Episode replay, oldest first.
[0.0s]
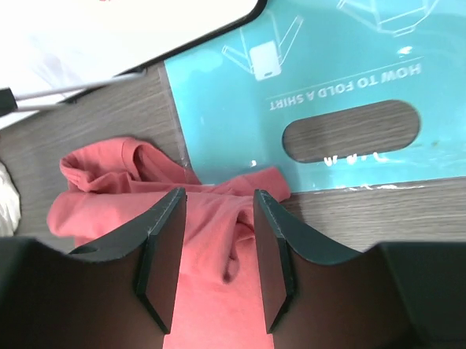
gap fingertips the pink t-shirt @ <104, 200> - 16.0 centimetres
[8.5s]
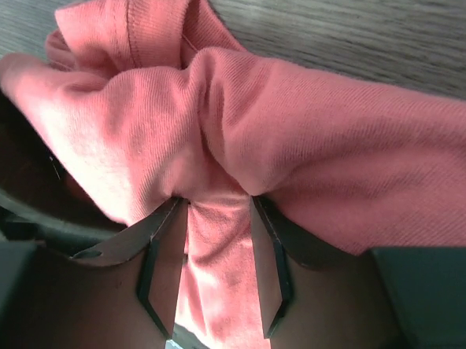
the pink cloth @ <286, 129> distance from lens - 10.2 centimetres
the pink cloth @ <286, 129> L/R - right
